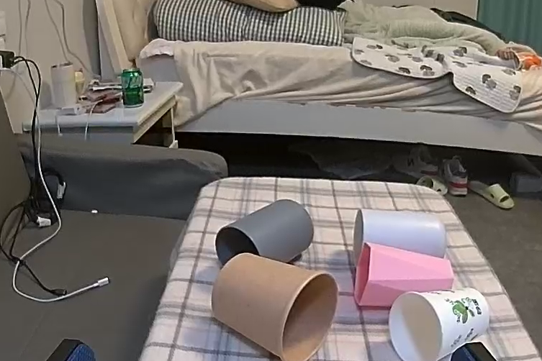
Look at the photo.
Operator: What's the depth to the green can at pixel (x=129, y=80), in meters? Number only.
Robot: 1.228
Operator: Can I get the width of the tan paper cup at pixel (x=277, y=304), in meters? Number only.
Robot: 0.075
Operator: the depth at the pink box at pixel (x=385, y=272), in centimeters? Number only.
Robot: 43.1
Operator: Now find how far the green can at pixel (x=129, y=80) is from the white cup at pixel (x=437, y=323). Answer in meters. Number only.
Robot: 1.158
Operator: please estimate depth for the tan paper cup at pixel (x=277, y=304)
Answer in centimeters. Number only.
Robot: 35.5
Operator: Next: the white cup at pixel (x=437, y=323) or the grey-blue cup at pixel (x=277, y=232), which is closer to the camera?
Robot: white cup
